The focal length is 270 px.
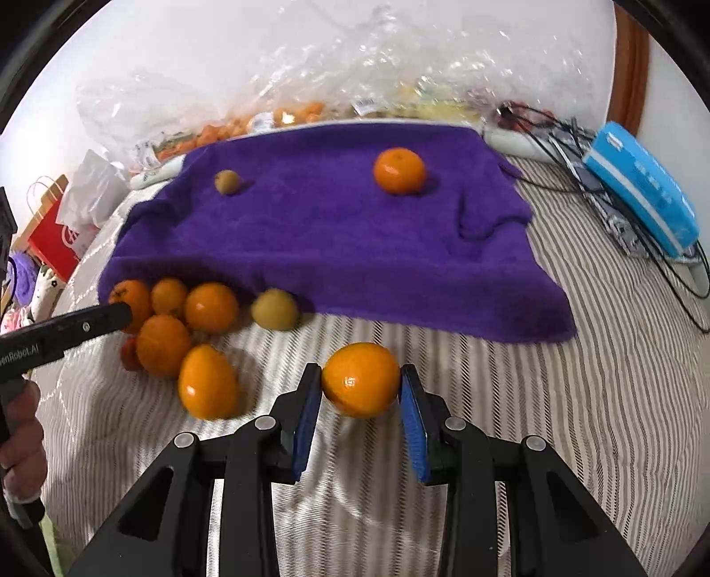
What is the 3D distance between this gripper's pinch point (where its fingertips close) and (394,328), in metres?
0.035

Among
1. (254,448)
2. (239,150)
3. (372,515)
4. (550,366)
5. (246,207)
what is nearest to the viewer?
(254,448)

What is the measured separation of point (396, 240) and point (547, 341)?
0.117 meters

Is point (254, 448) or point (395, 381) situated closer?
point (254, 448)

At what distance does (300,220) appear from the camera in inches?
8.11

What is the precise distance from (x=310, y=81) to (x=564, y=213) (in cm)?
37.2

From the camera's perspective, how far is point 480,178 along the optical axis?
0.589ft

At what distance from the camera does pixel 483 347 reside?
138 millimetres

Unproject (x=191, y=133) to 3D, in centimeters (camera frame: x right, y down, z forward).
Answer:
(-30.1, -30.2, 35.0)

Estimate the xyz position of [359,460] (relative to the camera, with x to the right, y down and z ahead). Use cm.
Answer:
(0.0, 7.3, 11.2)

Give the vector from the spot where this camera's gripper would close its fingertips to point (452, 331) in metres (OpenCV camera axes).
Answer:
(0.050, -0.020, 0.015)

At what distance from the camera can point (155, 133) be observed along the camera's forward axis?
29.2 centimetres

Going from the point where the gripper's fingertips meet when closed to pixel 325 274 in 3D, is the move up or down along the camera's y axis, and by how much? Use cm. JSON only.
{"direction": "up", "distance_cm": 5.1}

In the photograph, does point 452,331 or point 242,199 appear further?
point 242,199

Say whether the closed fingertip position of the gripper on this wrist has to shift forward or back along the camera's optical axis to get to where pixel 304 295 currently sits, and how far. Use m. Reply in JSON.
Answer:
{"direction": "forward", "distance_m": 0.023}

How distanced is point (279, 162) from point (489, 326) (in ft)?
0.889

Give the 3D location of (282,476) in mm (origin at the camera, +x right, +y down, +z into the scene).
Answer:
(-21, 47, 60)

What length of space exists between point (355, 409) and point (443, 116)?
1.008 ft

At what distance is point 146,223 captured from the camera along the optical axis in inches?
7.99

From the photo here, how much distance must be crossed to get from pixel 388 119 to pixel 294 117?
14.1cm

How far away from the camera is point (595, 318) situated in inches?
5.31

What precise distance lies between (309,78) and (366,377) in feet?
1.358

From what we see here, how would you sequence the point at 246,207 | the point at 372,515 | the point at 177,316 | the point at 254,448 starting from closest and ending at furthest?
the point at 254,448 → the point at 372,515 → the point at 177,316 → the point at 246,207

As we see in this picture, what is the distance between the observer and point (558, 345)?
0.426 feet

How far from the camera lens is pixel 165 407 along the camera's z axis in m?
0.132

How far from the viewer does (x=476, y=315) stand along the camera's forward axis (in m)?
0.134

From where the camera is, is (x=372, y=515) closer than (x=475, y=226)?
Yes
